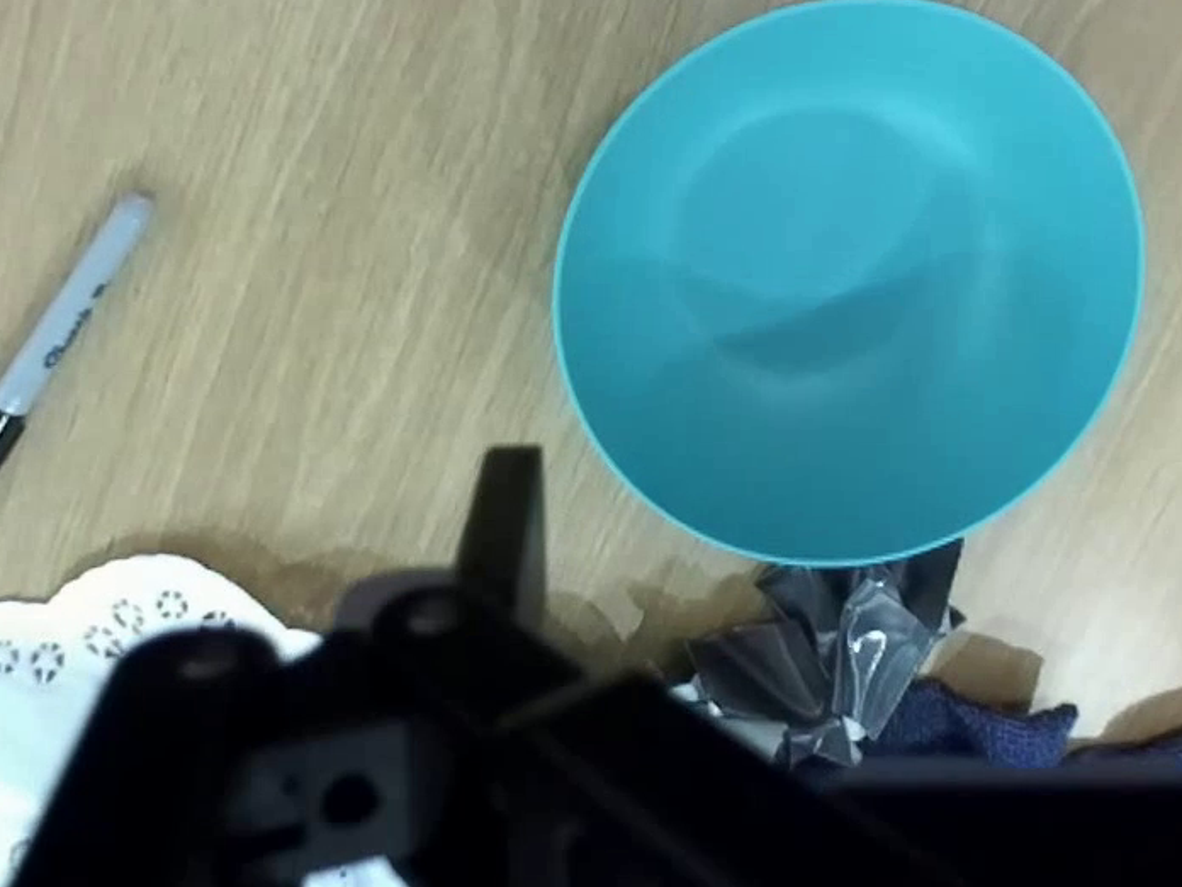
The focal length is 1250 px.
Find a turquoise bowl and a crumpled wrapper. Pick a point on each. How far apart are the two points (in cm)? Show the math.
Turquoise bowl: pixel (851, 279), depth: about 43.4 cm
Crumpled wrapper: pixel (836, 653), depth: about 45.3 cm
Offset in the image plane: about 13.5 cm
Depth offset = 45.3 - 43.4 = 1.9 cm
Total distance = sqrt(offset in the image plane^2 + depth offset^2) = sqrt(13.5^2 + 1.9^2) = 13.6 cm
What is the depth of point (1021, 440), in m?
0.409
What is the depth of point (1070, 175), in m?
0.393
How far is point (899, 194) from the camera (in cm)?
42.5
